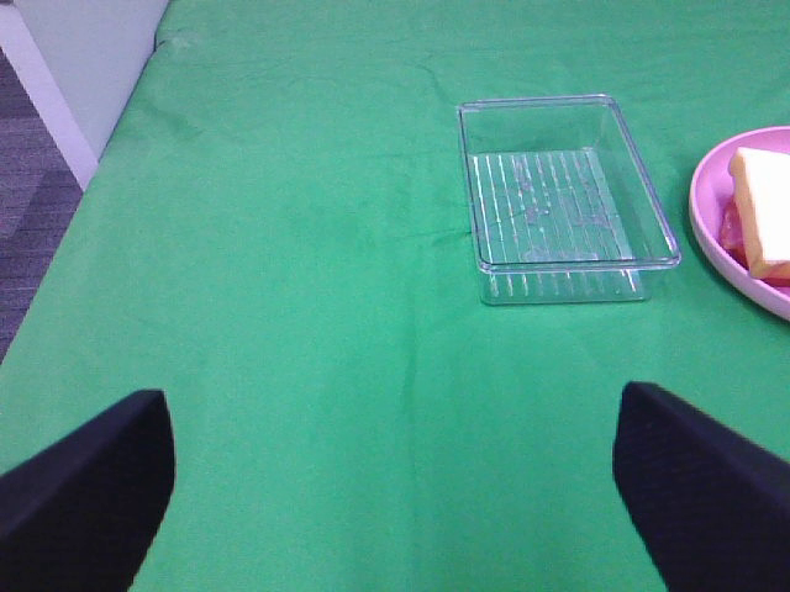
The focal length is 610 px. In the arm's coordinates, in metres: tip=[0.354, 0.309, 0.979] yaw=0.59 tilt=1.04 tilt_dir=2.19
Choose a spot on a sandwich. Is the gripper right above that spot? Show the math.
Sandwich: at (764, 213)
Going straight down, the gripper lands: below the image
Offset right in the image ≈ 0.254 m
Offset up in the image ≈ 0.248 m
Image right, in the arm's axes = (cos(yaw), sin(yaw)) = (cos(0.59), sin(0.59)) = (0.831, 0.556)
Image up, in the arm's axes = (-sin(yaw), cos(yaw)) = (-0.556, 0.831)
Move = offset right × image right + offset up × image up = 0.254 × (0.831, 0.556) + 0.248 × (-0.556, 0.831) = (0.073, 0.347) m
Target = tip + move = (0.354, 0.309) + (0.073, 0.347) = (0.427, 0.656) m
Distance to move = √(0.073² + 0.347²) = 0.355 m
Lined up (within 0.02 m)? 0.355 ≥ 0.02, so no
